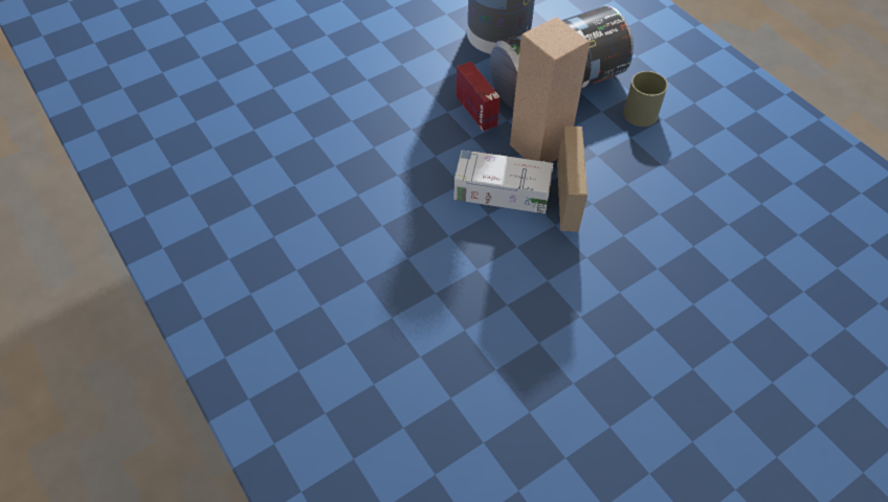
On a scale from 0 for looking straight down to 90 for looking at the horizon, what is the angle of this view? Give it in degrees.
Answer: ~35 degrees
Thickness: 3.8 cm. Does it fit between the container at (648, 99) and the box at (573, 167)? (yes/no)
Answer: yes
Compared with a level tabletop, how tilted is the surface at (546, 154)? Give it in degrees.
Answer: ~90 degrees
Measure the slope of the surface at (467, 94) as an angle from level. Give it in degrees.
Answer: ~90 degrees
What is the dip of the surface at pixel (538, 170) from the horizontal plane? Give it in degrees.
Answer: ~0 degrees
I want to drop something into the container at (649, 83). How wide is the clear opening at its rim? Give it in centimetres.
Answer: ~3.0 cm
